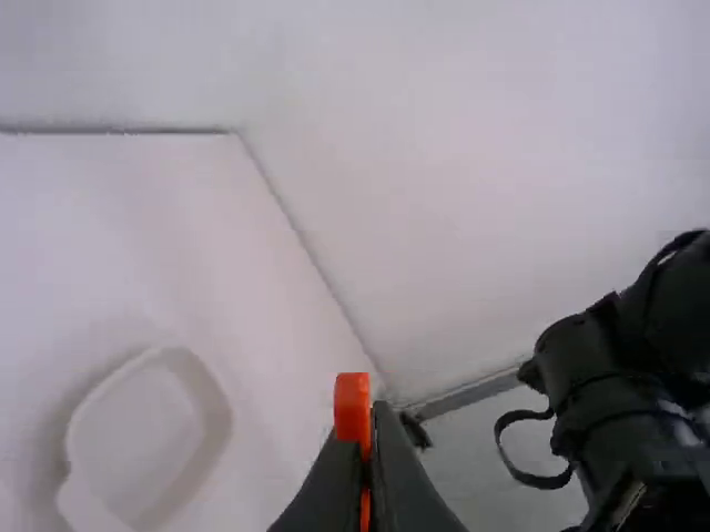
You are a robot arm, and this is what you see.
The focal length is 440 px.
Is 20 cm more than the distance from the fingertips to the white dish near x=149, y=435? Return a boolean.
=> false
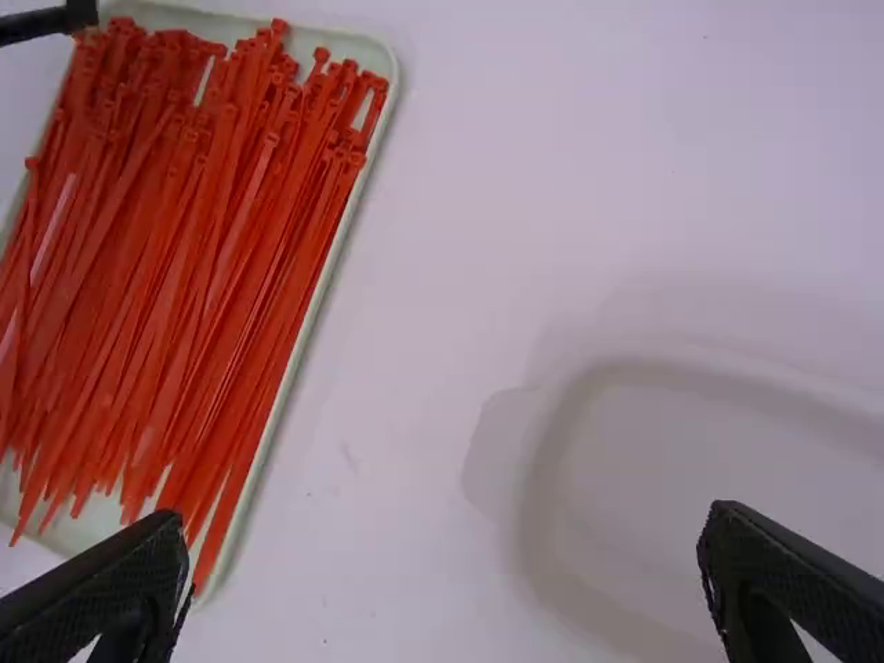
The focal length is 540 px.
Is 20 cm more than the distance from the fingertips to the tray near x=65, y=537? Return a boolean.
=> false
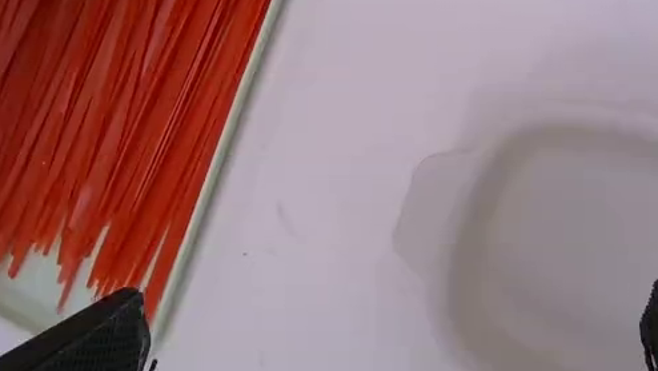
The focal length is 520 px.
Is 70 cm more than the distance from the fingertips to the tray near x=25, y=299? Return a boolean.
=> true
